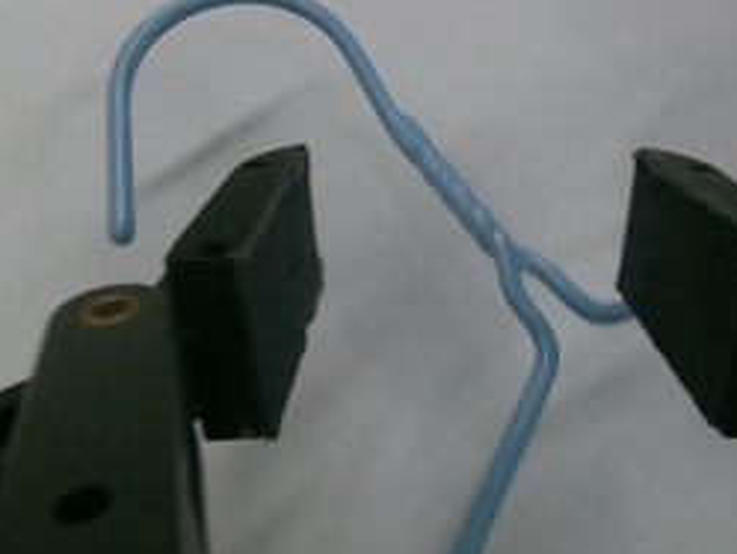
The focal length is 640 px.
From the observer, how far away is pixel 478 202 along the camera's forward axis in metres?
0.156

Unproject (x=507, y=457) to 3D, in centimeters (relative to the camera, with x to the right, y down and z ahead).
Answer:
(3.0, 3.8, 13.5)

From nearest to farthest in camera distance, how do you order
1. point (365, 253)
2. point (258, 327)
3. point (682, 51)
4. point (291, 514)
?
point (258, 327) < point (291, 514) < point (365, 253) < point (682, 51)

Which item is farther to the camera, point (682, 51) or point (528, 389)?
point (682, 51)

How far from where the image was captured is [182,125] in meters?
0.161

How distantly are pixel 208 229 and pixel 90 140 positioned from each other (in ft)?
0.285

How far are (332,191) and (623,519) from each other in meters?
0.098

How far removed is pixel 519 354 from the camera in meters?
0.144

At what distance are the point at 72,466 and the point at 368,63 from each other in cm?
13.5

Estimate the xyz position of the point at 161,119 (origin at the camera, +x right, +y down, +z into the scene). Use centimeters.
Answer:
(-5.0, -3.8, 16.1)

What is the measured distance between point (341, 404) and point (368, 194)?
5.1 cm

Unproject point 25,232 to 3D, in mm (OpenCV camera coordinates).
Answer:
(-74, -10, 148)

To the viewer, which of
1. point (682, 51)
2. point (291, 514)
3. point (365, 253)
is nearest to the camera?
point (291, 514)

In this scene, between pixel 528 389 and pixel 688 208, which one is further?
pixel 528 389

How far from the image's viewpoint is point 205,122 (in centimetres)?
16.1

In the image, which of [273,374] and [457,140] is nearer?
[273,374]

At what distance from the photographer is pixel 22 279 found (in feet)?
0.472

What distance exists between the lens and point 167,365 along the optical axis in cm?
7.1

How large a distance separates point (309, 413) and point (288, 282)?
0.048m

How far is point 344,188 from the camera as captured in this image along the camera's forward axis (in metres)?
0.157

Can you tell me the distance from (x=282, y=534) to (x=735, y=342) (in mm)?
91

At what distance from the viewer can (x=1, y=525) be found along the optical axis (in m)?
0.054

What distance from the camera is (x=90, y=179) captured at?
154mm
